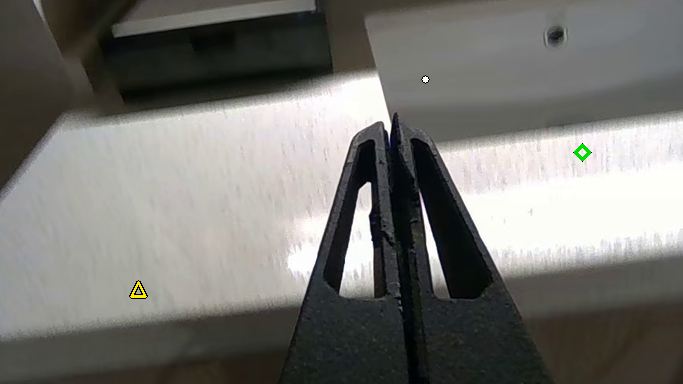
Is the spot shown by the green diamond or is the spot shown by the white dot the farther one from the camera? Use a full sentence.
Between the spot shown by the white dot and the spot shown by the green diamond, the one that lies farther from the camera is the spot shown by the white dot.
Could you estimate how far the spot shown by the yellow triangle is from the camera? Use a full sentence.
Relative to the camera, the spot shown by the yellow triangle sits at a depth of 0.315 m.
